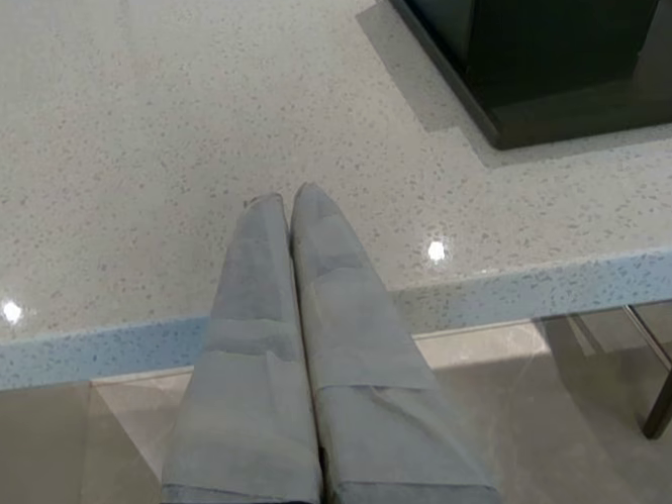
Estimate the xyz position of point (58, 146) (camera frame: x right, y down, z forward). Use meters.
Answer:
(-0.189, -0.072, 0.421)

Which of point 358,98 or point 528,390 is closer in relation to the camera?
point 358,98

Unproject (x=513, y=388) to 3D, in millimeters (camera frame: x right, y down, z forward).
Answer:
(310, 243, 1239)

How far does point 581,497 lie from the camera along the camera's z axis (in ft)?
3.658

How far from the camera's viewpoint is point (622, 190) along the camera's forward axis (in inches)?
14.86

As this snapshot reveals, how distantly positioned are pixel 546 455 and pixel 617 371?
0.746ft

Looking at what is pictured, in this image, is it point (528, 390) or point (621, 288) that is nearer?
point (621, 288)

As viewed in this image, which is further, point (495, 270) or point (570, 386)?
point (570, 386)

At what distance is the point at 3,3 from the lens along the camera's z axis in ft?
1.861

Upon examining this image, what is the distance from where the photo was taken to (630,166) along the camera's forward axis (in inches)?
15.37

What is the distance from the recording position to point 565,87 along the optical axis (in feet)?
1.422

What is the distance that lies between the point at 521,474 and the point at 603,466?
132 millimetres

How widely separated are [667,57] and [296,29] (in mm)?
250

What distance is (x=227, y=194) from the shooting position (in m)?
0.380

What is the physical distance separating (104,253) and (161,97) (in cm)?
15.5

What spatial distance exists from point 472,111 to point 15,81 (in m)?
0.340

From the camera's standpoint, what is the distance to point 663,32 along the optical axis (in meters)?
0.478

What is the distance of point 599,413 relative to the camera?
1.211 m

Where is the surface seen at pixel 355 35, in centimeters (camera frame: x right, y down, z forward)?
(1.2, -16.2, 49.7)

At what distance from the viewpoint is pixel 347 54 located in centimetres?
48.3

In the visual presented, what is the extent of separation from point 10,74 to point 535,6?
0.380m
